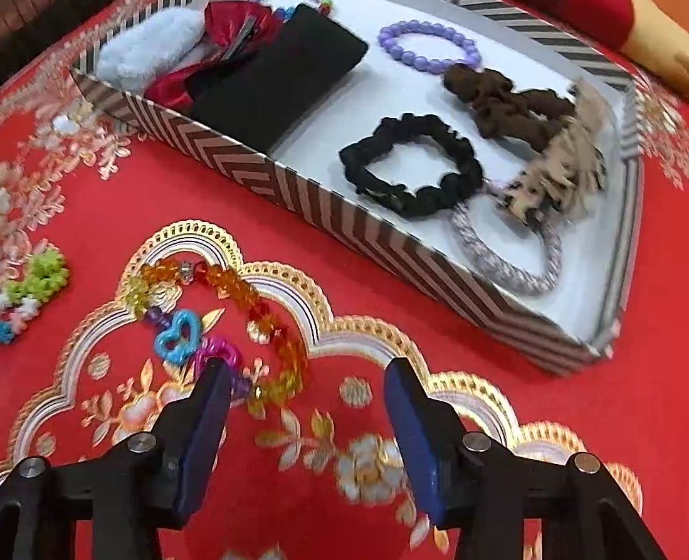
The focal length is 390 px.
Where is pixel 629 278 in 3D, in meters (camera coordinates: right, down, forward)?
(0.117, 0.000, 0.127)

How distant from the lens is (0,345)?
14.2cm

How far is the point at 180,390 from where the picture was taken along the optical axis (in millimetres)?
142

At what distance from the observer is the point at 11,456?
121 mm

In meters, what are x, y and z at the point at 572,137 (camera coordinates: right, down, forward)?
(0.118, -0.070, 0.162)

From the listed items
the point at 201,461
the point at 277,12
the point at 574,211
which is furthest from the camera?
the point at 277,12

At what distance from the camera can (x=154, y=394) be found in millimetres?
141

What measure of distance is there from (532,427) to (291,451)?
9.9 cm

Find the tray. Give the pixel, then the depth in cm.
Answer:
[360, 214], 13.4 cm

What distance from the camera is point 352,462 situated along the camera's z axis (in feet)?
0.441

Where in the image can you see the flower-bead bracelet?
(15,292)

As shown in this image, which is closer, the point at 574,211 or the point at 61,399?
the point at 61,399

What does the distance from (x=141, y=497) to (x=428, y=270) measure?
115 millimetres

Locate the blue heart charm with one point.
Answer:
(175, 336)

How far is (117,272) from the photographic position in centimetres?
16.1

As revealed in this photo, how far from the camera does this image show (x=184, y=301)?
15.7cm

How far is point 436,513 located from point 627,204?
0.172 meters

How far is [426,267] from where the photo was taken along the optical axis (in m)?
0.137

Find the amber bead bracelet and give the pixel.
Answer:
(235,292)

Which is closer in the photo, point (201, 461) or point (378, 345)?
point (201, 461)
